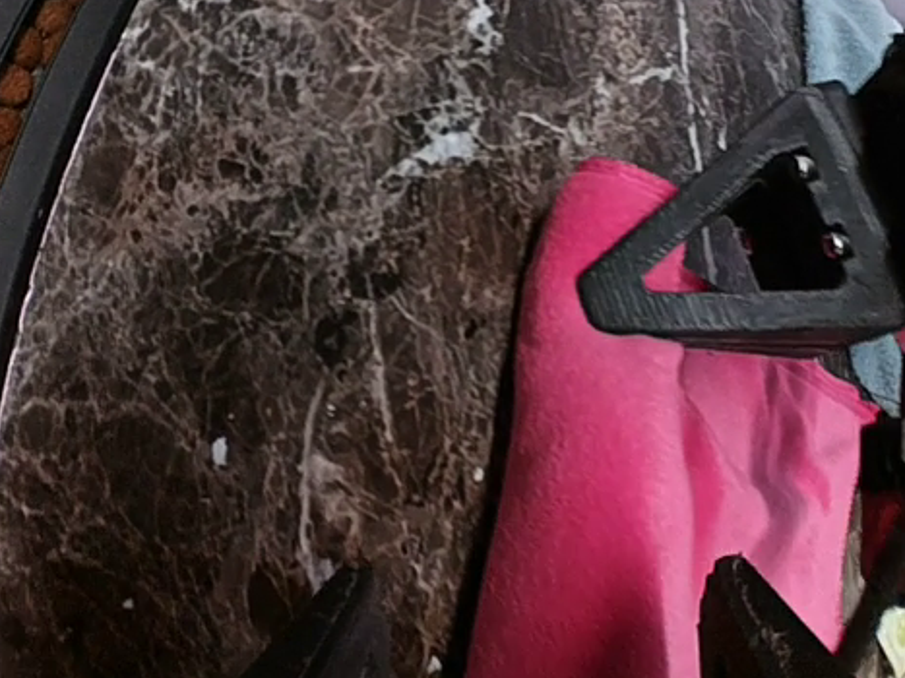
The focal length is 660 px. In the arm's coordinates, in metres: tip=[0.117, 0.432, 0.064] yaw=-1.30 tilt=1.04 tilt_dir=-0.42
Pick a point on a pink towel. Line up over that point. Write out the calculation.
Pink towel: at (665, 458)
Spot straight below the gripper: (367, 549)
Error right in the image ≈ 0.056 m
Error up in the image ≈ 0.020 m
Image right, in the arm's axes = (cos(yaw), sin(yaw)) = (cos(-1.30), sin(-1.30)) = (0.267, -0.964)
Image up, in the arm's axes = (-sin(yaw), cos(yaw)) = (0.964, 0.267)
Move = error right × image right + error up × image up = 0.056 × (0.267, -0.964) + 0.020 × (0.964, 0.267) = (0.034, -0.049) m
Target = tip + move = (0.117, 0.432) + (0.034, -0.049) = (0.151, 0.383) m
Length of the move = √(0.034² + (-0.049)²) = 0.060 m
Lined up before moving (within 0.02 m)? 0.060 ≥ 0.02, so no
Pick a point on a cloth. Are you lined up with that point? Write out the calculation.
Cloth: at (851, 26)
Spot straight below the gripper: (367, 549)
Error right in the image ≈ 0.309 m
Error up in the image ≈ 0.280 m
Image right, in the arm's axes = (cos(yaw), sin(yaw)) = (cos(-1.30), sin(-1.30)) = (0.267, -0.964)
Image up, in the arm's axes = (-sin(yaw), cos(yaw)) = (0.964, 0.267)
Move = error right × image right + error up × image up = 0.309 × (0.267, -0.964) + 0.280 × (0.964, 0.267) = (0.352, -0.223) m
Target = tip + move = (0.117, 0.432) + (0.352, -0.223) = (0.469, 0.209) m
Length of the move = √(0.352² + (-0.223)²) = 0.417 m
Lined up (within 0.02 m)? 0.417 ≥ 0.02, so no
